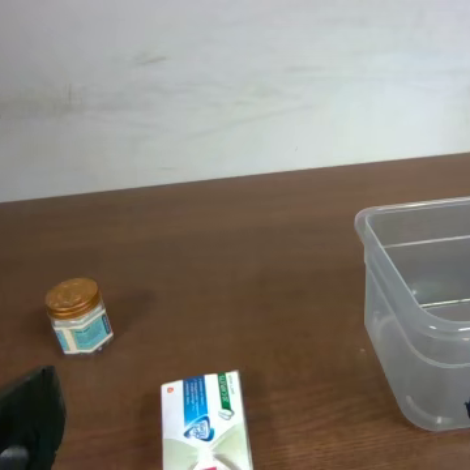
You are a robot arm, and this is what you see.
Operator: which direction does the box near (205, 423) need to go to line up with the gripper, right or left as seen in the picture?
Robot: right
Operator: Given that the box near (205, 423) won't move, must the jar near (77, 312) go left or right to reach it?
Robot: right
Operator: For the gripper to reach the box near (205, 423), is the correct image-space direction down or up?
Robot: down
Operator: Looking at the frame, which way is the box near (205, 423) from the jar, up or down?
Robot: down
